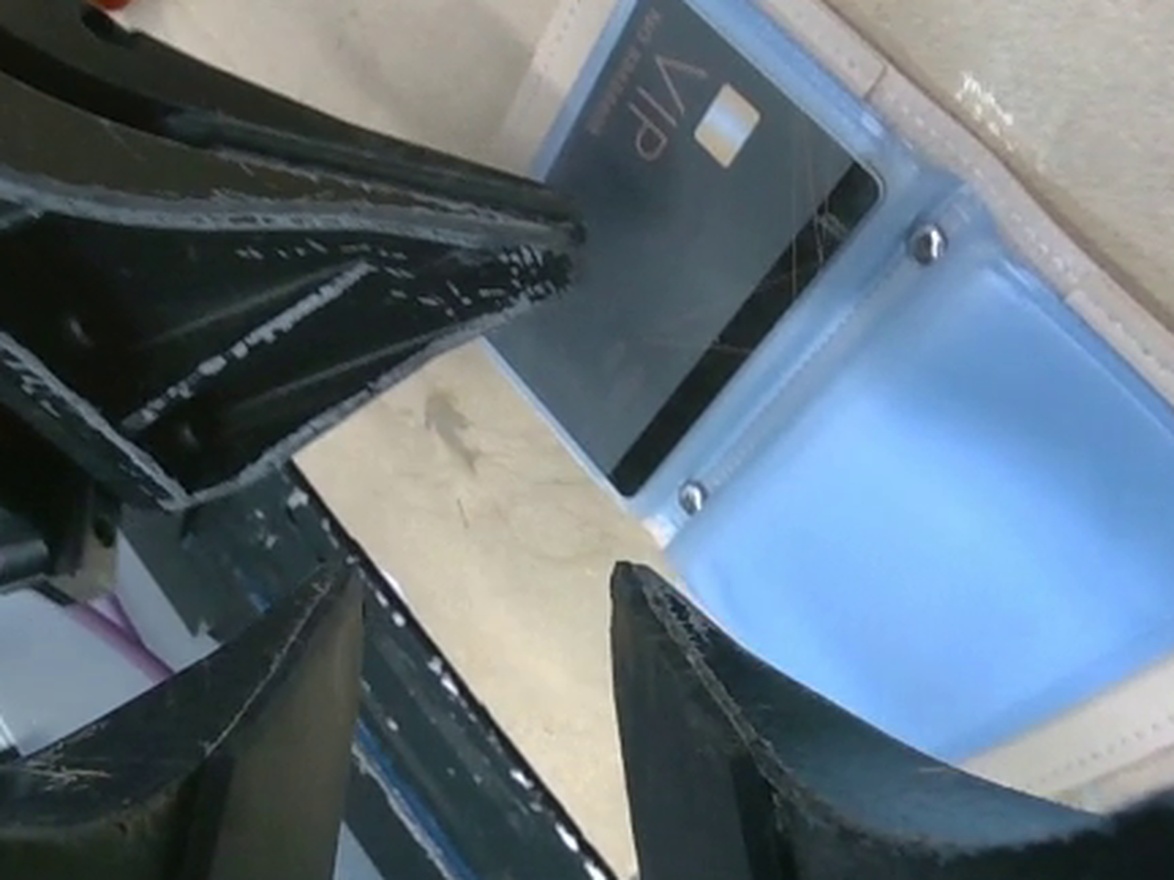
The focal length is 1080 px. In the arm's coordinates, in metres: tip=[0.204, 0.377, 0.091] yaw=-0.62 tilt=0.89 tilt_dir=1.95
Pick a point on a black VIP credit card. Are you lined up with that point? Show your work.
Black VIP credit card: at (715, 194)
Spot straight below the gripper: (761, 444)
Offset right in the picture ≈ -0.013 m
Offset up in the picture ≈ 0.044 m
Picture right, in the arm's axes = (cos(yaw), sin(yaw)) = (cos(-0.62), sin(-0.62)) = (0.814, -0.581)
Picture up, in the arm's axes = (-sin(yaw), cos(yaw)) = (0.581, 0.814)
Move = offset right * picture right + offset up * picture up = -0.013 * (0.814, -0.581) + 0.044 * (0.581, 0.814) = (0.015, 0.043) m
New position = tip + move = (0.204, 0.377) + (0.015, 0.043) = (0.219, 0.420) m
Length of the move = sqrt(0.015^2 + 0.043^2) = 0.046 m
Lined up (within 0.02 m)? 0.046 >= 0.02, so no
